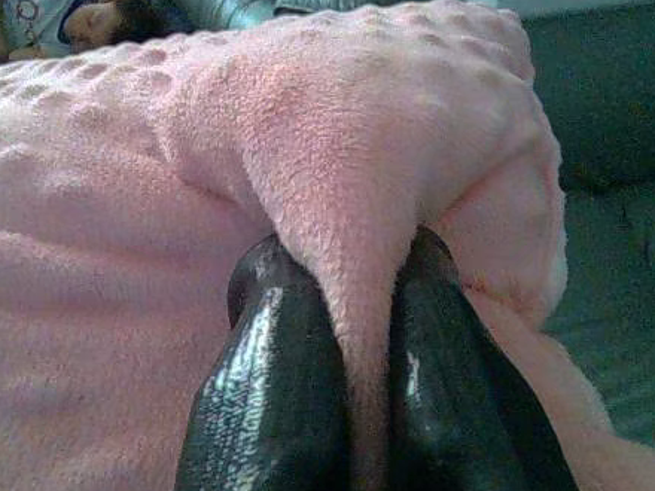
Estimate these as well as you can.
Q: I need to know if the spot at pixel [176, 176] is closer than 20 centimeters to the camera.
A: Yes
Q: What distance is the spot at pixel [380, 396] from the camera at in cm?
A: 6.7 centimeters
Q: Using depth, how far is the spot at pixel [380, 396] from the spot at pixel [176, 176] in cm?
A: 6.2 centimeters
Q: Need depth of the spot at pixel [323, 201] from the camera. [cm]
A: 7.6 centimeters
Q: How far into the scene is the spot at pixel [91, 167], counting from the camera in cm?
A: 11.4 centimeters
